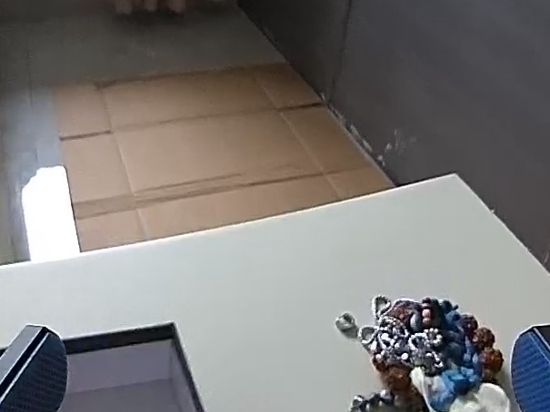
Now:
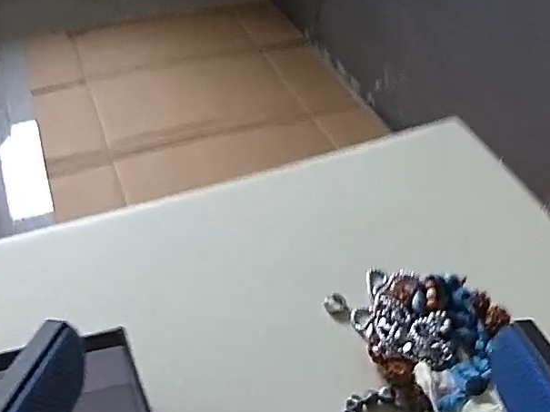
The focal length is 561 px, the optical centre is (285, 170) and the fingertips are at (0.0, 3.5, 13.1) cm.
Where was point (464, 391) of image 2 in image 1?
[452, 392]
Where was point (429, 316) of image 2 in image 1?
[424, 331]
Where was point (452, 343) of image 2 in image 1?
[443, 354]
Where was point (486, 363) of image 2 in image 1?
[473, 371]
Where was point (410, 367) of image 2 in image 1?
[407, 372]
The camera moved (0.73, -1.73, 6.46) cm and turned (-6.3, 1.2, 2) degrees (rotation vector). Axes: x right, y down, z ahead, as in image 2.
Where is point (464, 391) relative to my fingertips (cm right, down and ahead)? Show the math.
Match in image 1: (452, 392)
Lens distortion: large, but it mostly cancels out here
With the camera's turn undone = (452, 392) rotated by (6.3, -1.2, -2) degrees = (440, 317)
Disparity in y = 317 − 391 = -74 px
Pixels from centre = 317 − 170 = 147 px
Depth = (focal length × move down − pixels from centre × move ahead) ÷ disparity = (561 × (-1.73) − 147 × 6.46) ÷ (-74) = (-970.53 − 949.62) ÷ (-74) = -1920.15 ÷ (-74) = 25.9 cm
Right of the camera ≈ 9.1 cm
Down from the camera ≈ 11.3 cm
From the fingertips = (right, down, depth) − fingertips = (9.1, 11.3, 25.9) − (0.0, 3.5, 13.1) = (9.1, 7.8, 12.8) cm
Between the fingers? no
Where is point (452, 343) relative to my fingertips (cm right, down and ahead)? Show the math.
Match in image 1: (443, 354)
Lens distortion: large, but it mostly cancels out here
With the camera's turn undone = (443, 354) rotated by (6.3, -1.2, -2) degrees = (431, 282)
Disparity in y = 282 − 343 = -61 px
Pixels from centre = 282 − 170 = 112 px
Depth = (focal length × move down − pixels from centre × move ahead) ÷ disparity = (561 × (-1.73) − 112 × 6.46) ÷ (-61) = (-970.53 − 723.52) ÷ (-61) = -1694.05 ÷ (-61) = 27.8 cm
Right of the camera ≈ 8.9 cm
Down from the camera ≈ 9.2 cm
From the fingertips = (right, down, depth) − fingertips = (8.9, 9.2, 27.8) − (0.0, 3.5, 13.1) = (8.9, 5.7, 14.7) cm
Between the fingers? no
